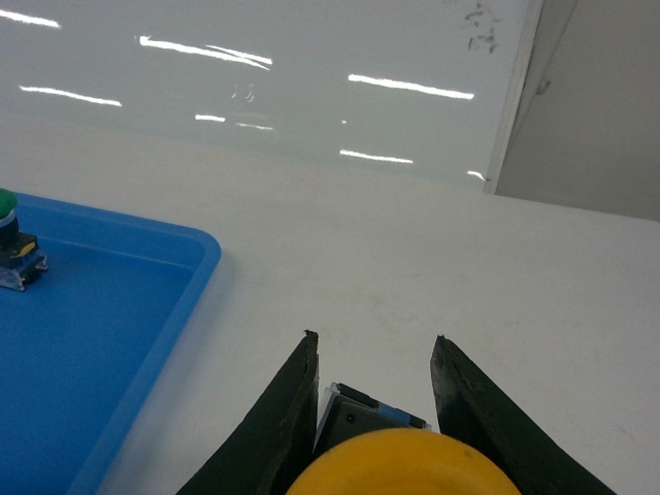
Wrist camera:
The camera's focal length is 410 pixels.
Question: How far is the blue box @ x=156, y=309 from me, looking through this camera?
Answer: About 34.2 cm

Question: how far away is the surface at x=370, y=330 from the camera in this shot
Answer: About 36.9 cm

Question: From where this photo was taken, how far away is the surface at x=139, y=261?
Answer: About 38.1 cm

